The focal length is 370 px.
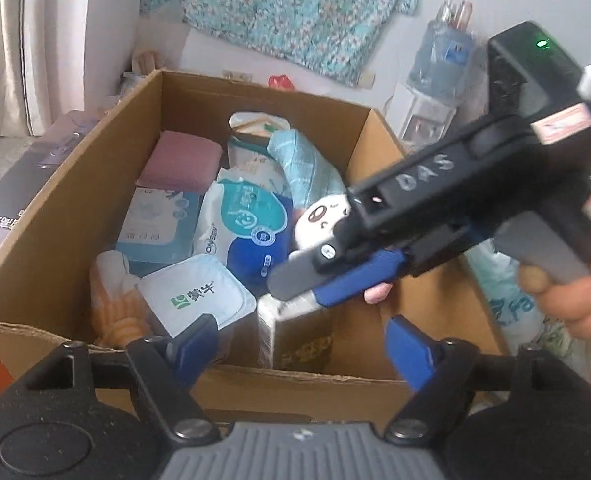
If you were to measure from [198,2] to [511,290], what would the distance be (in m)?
1.865

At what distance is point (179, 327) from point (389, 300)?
0.193 m

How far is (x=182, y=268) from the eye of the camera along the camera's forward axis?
244 mm

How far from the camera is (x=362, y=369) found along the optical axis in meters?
0.280

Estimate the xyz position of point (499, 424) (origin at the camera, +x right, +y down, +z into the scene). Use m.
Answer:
(0.038, 0.035, 0.055)

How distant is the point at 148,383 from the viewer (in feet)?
0.248

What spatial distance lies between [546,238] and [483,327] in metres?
0.077

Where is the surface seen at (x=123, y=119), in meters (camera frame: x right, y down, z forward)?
(-0.160, -0.111, 0.302)

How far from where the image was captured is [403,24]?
1620 millimetres

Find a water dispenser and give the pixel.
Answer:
[441,64]

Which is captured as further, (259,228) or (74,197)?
(259,228)

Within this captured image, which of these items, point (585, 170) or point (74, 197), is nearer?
point (585, 170)

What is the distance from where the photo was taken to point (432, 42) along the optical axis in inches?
59.71

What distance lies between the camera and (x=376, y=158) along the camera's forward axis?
0.414m

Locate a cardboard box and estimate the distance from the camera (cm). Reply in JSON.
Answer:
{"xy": [53, 216], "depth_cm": 19.5}

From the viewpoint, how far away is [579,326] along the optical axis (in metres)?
0.136

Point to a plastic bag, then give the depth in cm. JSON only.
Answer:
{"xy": [509, 295], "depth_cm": 29.2}

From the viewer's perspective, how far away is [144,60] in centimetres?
161.2

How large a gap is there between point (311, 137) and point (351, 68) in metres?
1.535

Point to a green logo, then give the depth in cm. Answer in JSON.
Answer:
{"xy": [180, 301], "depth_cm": 22.2}

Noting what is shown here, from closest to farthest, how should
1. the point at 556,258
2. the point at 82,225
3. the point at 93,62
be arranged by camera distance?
the point at 556,258 → the point at 82,225 → the point at 93,62
